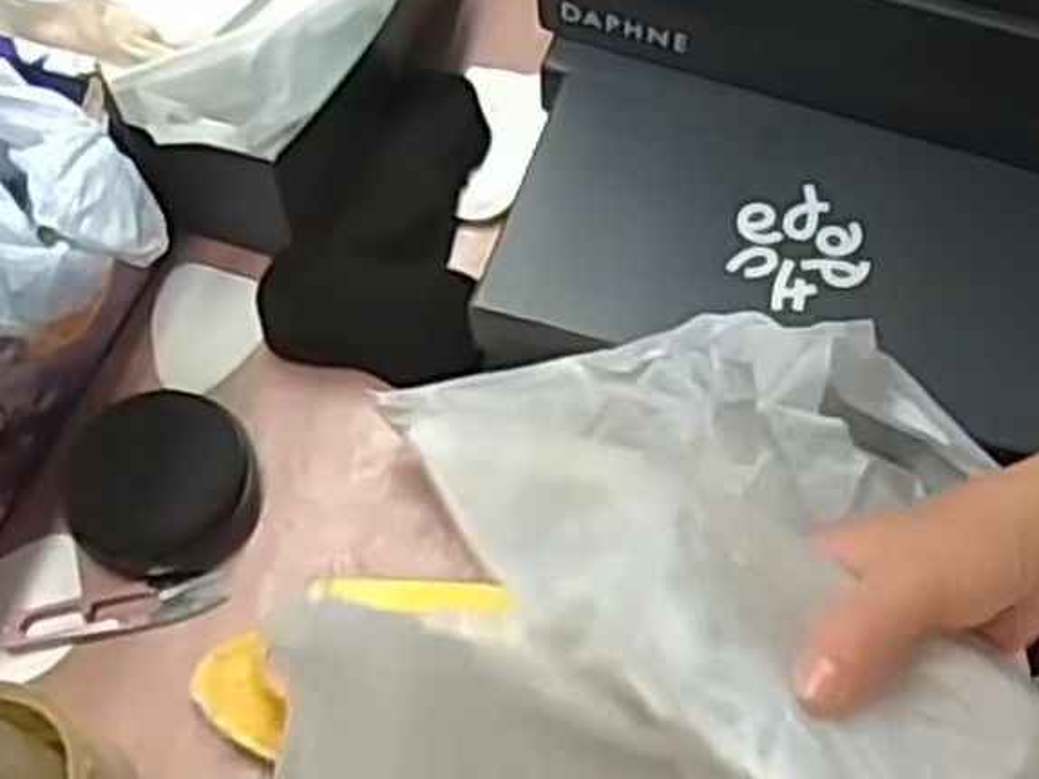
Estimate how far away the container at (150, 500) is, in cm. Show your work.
Endpoints: (61, 487), (262, 488)
Physical size ≈ 10.1 cm
Size in the image = √((262 - 61)² + (488 - 487)²) = 201 px
Focal length ≈ 1300 px
Distance = focal length × physical size / size in the image = 1300 × 10.1 / 201 = 65.3 cm
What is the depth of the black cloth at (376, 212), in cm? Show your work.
Endpoints: (408, 74), (408, 388)
Physical size ≈ 17.8 cm
Size in the image = 388 - 74 = 314 px
Distance = focal length × physical size / size in the image = 1300 × 17.8 / 314 = 73.7 cm
